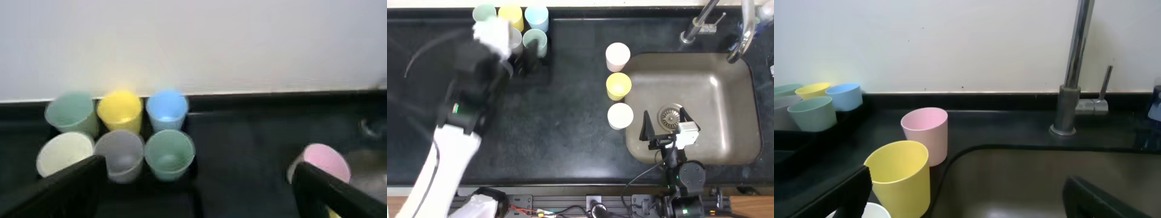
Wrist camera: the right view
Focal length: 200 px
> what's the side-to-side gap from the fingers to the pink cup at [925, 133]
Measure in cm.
left: 6.5 centimetres
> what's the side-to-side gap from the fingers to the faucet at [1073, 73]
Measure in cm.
right: 18.1 centimetres
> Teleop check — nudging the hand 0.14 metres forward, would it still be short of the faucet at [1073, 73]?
yes
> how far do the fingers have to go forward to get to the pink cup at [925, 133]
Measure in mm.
approx. 175 millimetres
